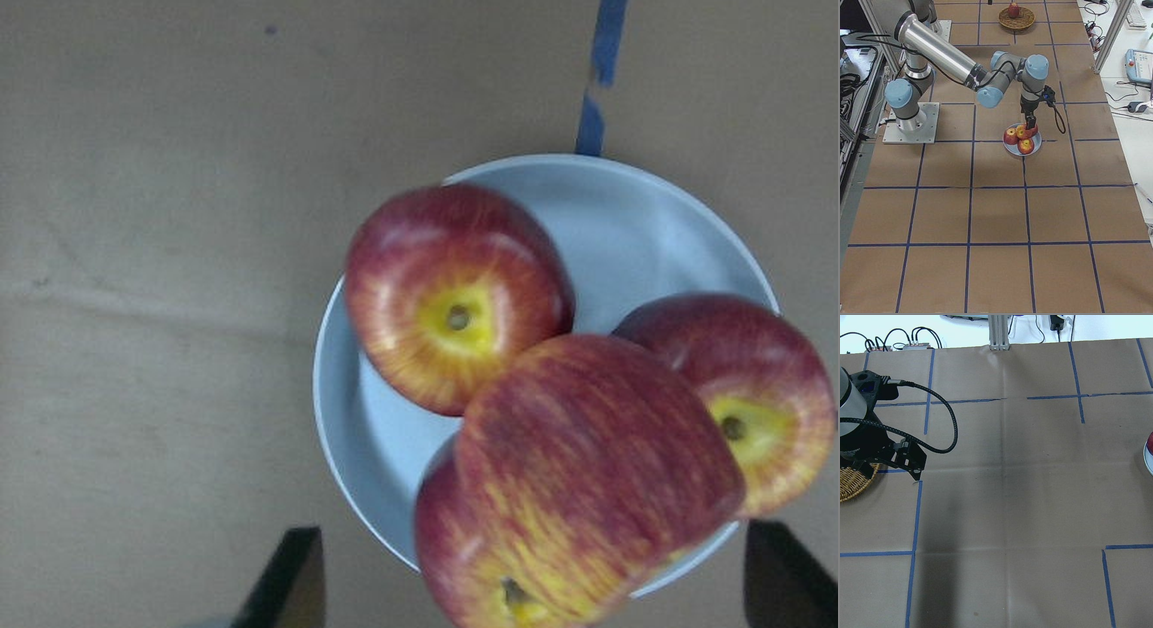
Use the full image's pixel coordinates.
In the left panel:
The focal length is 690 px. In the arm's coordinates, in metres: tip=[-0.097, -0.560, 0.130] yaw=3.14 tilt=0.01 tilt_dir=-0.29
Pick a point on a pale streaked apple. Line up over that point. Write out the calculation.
Pale streaked apple: at (594, 457)
Spot straight below the gripper: (529, 522)
Offset right in the image ~ 0.016 m
Offset up in the image ~ 0.018 m
Image right, in the arm's axes = (cos(yaw), sin(yaw)) = (cos(3.14), sin(3.14)) = (-1.000, 0.002)
Image up, in the arm's axes = (-sin(yaw), cos(yaw)) = (-0.002, -1.000)
Move = offset right * image right + offset up * image up = 0.016 * (-1.000, 0.002) + 0.018 * (-0.002, -1.000) = (-0.016, -0.018) m
New position = tip + move = (-0.097, -0.560) + (-0.016, -0.018) = (-0.113, -0.578) m
Length of the move = sqrt((-0.016)**2 + (-0.018)**2) = 0.024 m
Lined up already (within 0.02 m)? 0.024 >= 0.02, so no
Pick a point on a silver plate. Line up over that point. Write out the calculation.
Silver plate: at (655, 219)
Spot straight below the gripper: (529, 522)
Offset right in the image ~ 0.054 m
Offset up in the image ~ 0.074 m
Image right, in the arm's axes = (cos(yaw), sin(yaw)) = (cos(3.14), sin(3.14)) = (-1.000, 0.002)
Image up, in the arm's axes = (-sin(yaw), cos(yaw)) = (-0.002, -1.000)
Move = offset right * image right + offset up * image up = 0.054 * (-1.000, 0.002) + 0.074 * (-0.002, -1.000) = (-0.054, -0.074) m
New position = tip + move = (-0.097, -0.560) + (-0.054, -0.074) = (-0.151, -0.634) m
Length of the move = sqrt((-0.054)**2 + (-0.074)**2) = 0.092 m
Lined up already (within 0.02 m)? 0.092 >= 0.02, so no
